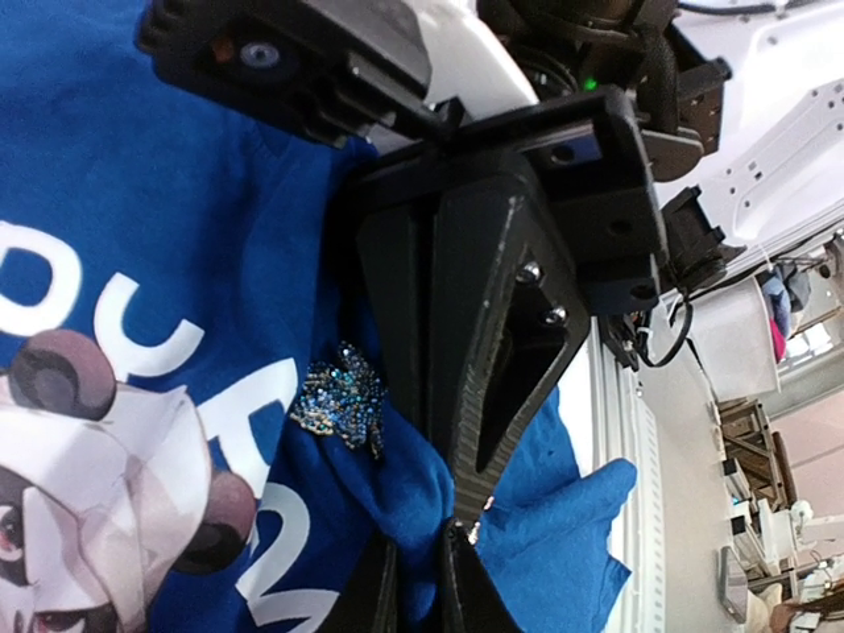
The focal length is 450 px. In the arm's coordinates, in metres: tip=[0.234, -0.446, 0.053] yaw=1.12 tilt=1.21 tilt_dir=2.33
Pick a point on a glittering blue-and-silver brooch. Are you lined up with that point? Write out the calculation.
Glittering blue-and-silver brooch: pixel (340, 402)
Going straight down, the gripper lands at: (346, 548)
Offset right in the image ≈ -0.020 m
Offset up in the image ≈ 0.032 m
Image right, in the arm's axes = (cos(yaw), sin(yaw)) = (cos(1.12), sin(1.12)) = (0.436, 0.900)
Image up, in the arm's axes = (-sin(yaw), cos(yaw)) = (-0.900, 0.436)
Move = offset right * image right + offset up * image up = -0.020 * (0.436, 0.900) + 0.032 * (-0.900, 0.436) = (-0.038, -0.004) m
Target = tip + move = (0.234, -0.446) + (-0.038, -0.004) = (0.196, -0.450) m
Distance to move = sqrt((-0.038)^2 + (-0.004)^2) = 0.038 m
Lined up (within 0.02 m)? 0.038 >= 0.02, so no
